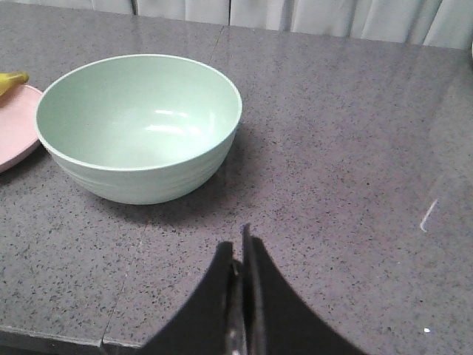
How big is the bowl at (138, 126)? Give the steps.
True span ~ 17.5 cm
Edge pixels: (35, 129), (236, 129)
Span in the image = 236 - 35 = 201 px
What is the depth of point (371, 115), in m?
0.53
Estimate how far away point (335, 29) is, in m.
0.72
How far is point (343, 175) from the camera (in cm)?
43.8
